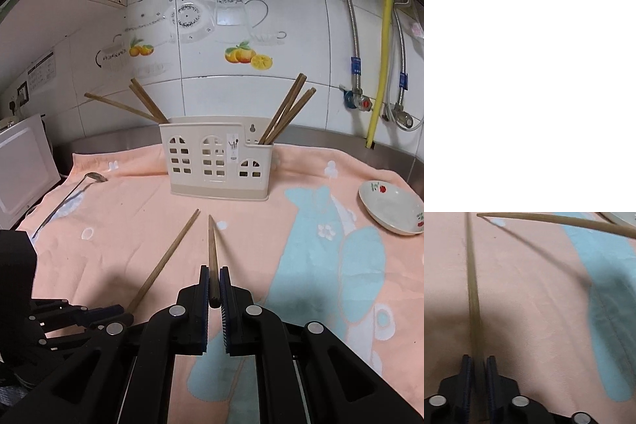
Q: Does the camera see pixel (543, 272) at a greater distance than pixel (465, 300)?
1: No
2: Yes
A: 2
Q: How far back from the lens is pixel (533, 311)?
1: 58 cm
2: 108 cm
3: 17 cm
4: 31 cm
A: 3
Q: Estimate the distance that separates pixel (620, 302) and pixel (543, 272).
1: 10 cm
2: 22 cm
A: 1
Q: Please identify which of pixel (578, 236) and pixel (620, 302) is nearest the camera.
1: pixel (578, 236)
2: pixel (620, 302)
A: 2
